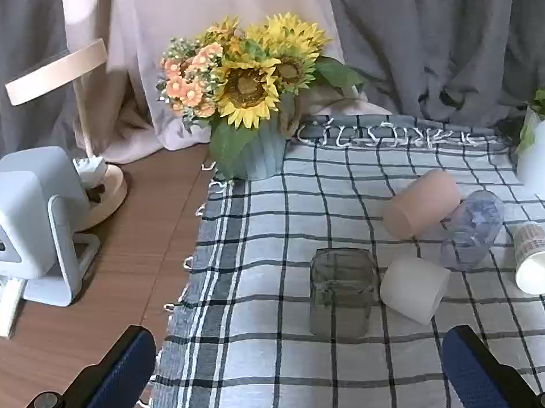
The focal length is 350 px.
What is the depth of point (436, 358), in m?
0.34
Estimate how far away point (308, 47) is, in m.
0.47
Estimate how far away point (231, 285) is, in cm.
42.4
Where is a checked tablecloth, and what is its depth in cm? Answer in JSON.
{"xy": [360, 389], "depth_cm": 32.0}
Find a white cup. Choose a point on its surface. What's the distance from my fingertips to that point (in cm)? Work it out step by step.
Where the fingertips would meet: at (297, 320), depth ≈ 13.1 cm
White cup: at (415, 290), depth ≈ 34.6 cm
Ahead = object depth − fingertip depth = 34.6 − 13.1 = 21.5 cm
Right of the fingertips ≈ 12.2 cm
Down from the fingertips ≈ 2.9 cm
Distance = √(ahead² + right² + down²) = √(21.5² + 12.2² + 2.9²) = 24.9 cm
